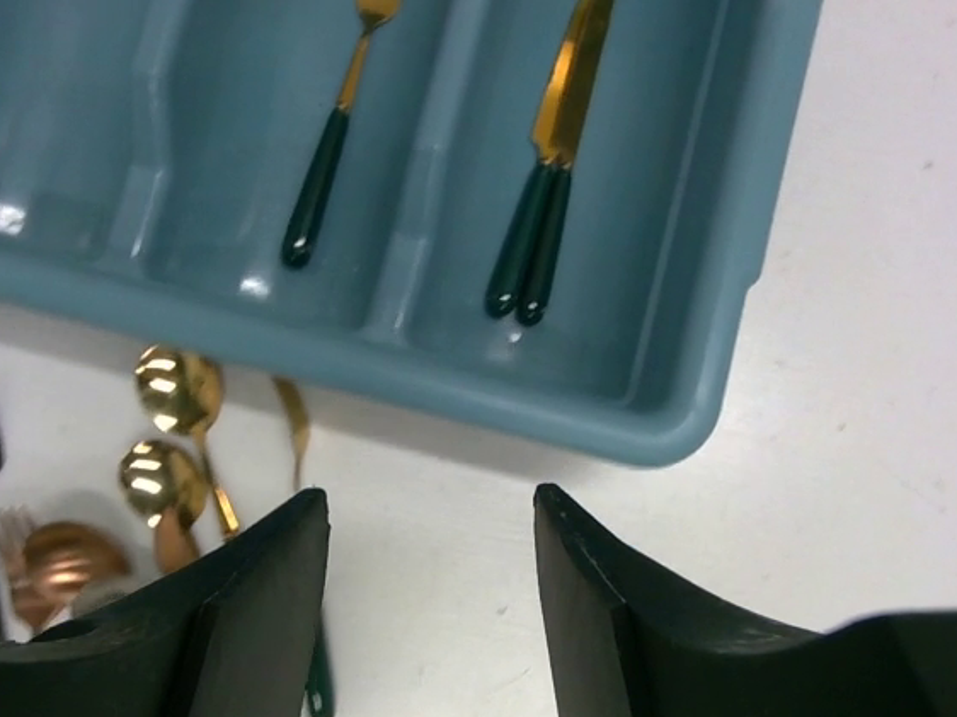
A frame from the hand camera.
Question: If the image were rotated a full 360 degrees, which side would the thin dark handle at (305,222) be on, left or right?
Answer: left

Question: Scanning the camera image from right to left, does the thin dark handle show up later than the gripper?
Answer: yes

